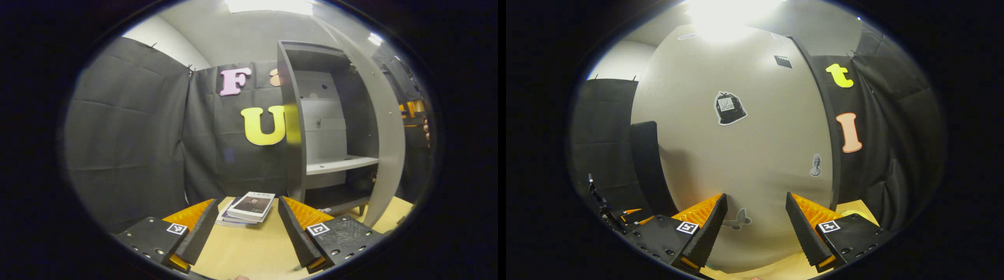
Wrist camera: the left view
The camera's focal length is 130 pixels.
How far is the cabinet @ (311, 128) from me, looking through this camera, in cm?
67 centimeters.
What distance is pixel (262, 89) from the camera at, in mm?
Looks like 1044 millimeters.
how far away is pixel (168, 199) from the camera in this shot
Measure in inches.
Roughly 29 inches from the viewpoint.
